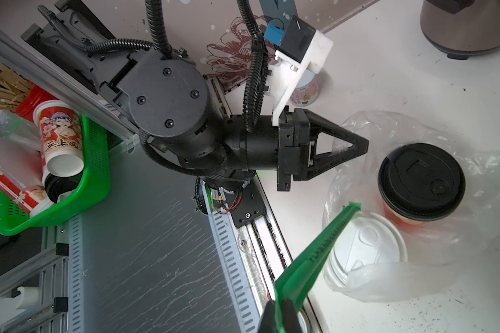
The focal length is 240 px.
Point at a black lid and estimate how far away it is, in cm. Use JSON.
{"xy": [420, 173], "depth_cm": 27.5}
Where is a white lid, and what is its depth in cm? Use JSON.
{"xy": [369, 243], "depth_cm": 26.8}
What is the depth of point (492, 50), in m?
0.471
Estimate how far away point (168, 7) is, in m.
0.527
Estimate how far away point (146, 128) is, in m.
0.176
